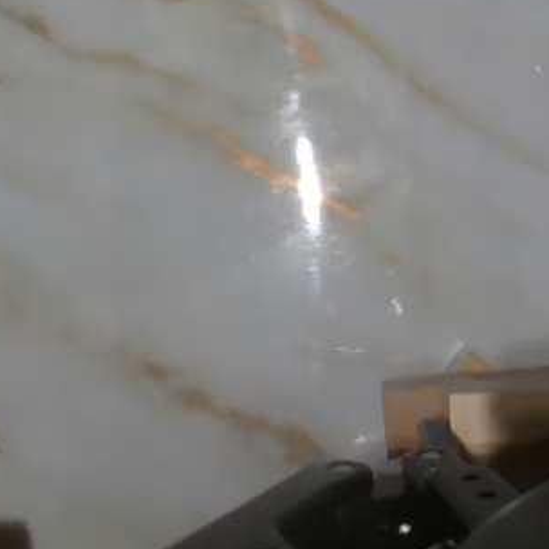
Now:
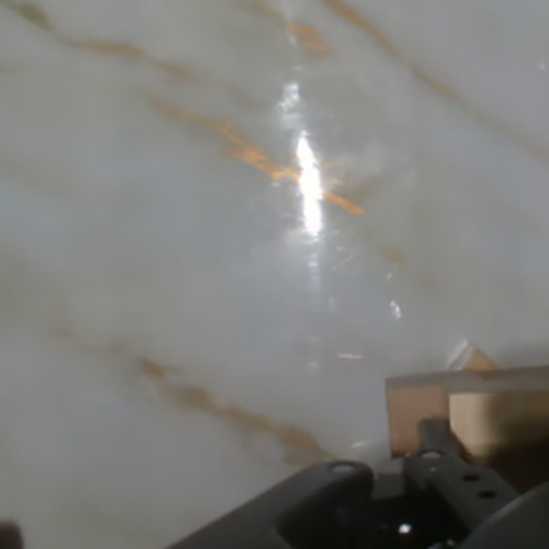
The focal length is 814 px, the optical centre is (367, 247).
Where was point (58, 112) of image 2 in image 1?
[61, 122]
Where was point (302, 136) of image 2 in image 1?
[301, 143]
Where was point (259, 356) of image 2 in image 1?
[259, 359]
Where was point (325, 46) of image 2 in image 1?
[322, 55]
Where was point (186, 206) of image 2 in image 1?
[188, 213]
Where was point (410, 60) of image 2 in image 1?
[405, 69]
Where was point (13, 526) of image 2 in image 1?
[22, 526]
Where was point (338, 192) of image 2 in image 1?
[336, 198]
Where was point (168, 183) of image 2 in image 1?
[170, 190]
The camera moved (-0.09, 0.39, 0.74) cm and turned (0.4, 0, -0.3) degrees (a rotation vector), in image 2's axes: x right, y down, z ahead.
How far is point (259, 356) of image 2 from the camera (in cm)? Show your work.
Match in image 1: (259, 359)
Lens distortion: small
Corrected for the turn = (259, 359) rotated by (-0.4, 0, 0.3) degrees = (258, 364)
Parallax in y = 364 - 356 = 8 px, too small to triangulate
Estimated depth: about 29.3 cm
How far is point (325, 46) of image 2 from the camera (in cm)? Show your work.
Match in image 1: (322, 55)
Lens distortion: small
Corrected for the turn = (322, 55) rotated by (-0.4, 0, 0.3) degrees = (323, 61)
Parallax in y = 61 - 46 = 15 px
Pixels from centre = 61 - 247 = -186 px
Depth = (focal length * move down - pixels from centre * move ahead) / parallax = (814 * 0.39 - (-186) * 0.74) / 15 = (317.46 - (-137.64)) / 15 = 455.1 / 15 = 30.3 cm
